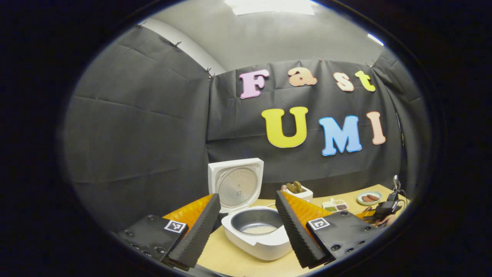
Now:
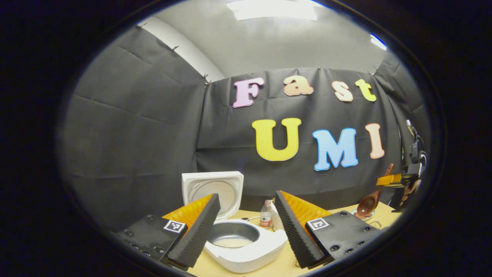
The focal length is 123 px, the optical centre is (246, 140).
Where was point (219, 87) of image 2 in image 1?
[224, 80]
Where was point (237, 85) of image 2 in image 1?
[243, 77]
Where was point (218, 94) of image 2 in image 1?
[224, 86]
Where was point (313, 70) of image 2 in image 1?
[315, 62]
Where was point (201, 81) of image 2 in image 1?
[205, 75]
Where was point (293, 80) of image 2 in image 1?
[297, 72]
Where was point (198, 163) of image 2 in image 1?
[210, 155]
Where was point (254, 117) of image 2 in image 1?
[262, 107]
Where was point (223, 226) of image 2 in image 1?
[246, 213]
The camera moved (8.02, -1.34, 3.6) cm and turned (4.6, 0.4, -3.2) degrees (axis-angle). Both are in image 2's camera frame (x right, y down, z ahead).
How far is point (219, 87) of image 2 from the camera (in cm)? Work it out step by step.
Same point in image 1: (224, 80)
Lens distortion: too large to triangulate
Depth ≈ 123.6 cm
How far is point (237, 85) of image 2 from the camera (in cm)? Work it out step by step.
Same point in image 1: (243, 77)
Lens distortion: too large to triangulate
Depth ≈ 115.1 cm
